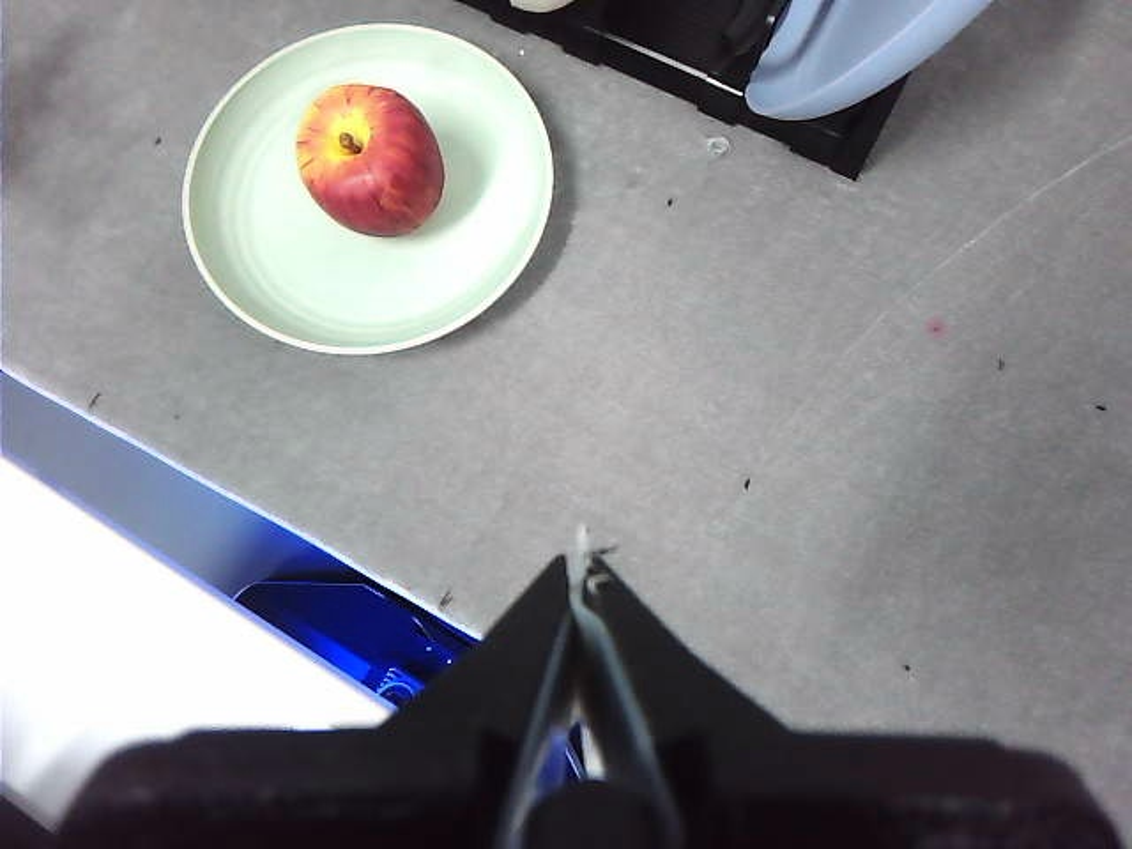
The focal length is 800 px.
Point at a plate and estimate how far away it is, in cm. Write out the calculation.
Pixel: (315, 283)
Edge pixels: (184, 189), (550, 189)
Size in the image = 550 - 184 = 366 px
Actual size ≈ 19.7 cm
Distance = focal length * actual size / size in the image = 800 * 19.7 / 366 = 43.1 cm
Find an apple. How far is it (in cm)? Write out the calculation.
Pixel: (367, 151)
Edge pixels: (322, 207), (419, 111)
Size in the image = sqrt((419 - 322)^2 + (207 - 111)^2) = 136 px
Actual size ≈ 6.7 cm
Distance = focal length * actual size / size in the image = 800 * 6.7 / 136 = 39.4 cm
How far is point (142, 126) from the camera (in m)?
0.472
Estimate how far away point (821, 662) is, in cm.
38.5
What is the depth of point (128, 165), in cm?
46.5
